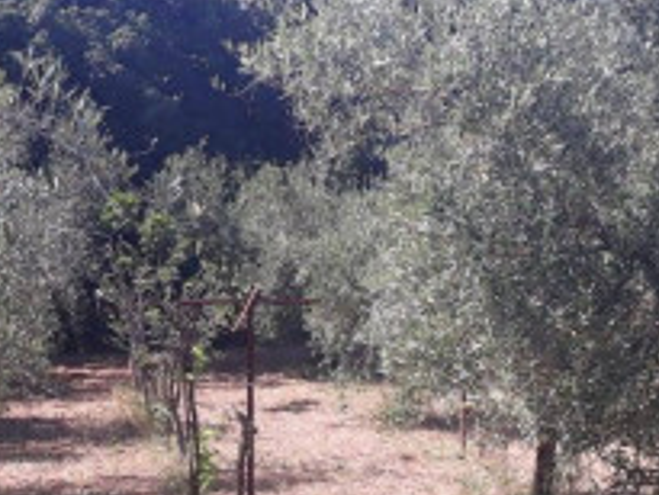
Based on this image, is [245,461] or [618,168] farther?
[245,461]

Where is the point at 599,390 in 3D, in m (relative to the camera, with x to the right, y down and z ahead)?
(1.69, 0.90, 8.72)

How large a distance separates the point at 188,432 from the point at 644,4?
71.2ft

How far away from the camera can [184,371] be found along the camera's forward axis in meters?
16.6

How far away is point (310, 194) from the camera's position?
30182 mm

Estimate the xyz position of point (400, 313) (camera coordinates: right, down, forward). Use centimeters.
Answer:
(73, 70, 1452)

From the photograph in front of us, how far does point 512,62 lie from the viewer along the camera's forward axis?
910 cm

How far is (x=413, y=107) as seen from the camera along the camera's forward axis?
9.54 m

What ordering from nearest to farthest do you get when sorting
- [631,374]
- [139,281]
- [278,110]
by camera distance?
1. [631,374]
2. [139,281]
3. [278,110]

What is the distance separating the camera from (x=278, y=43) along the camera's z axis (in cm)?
1013

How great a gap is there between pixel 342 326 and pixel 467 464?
24.4ft

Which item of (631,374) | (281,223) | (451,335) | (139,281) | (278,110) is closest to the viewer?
(631,374)

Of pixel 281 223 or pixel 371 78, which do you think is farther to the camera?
pixel 281 223

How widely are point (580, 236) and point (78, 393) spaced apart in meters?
19.3

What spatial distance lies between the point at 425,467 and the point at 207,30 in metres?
24.2

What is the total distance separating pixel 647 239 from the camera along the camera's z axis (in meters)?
8.94

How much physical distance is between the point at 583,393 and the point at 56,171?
1414 centimetres

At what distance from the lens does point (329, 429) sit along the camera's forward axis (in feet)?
72.8

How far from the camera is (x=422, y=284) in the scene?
10951 mm

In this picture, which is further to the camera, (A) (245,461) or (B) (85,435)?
(B) (85,435)

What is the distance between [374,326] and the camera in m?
17.1

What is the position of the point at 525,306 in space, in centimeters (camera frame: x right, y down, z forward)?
(126, 39, 898)

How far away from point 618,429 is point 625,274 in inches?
38.8
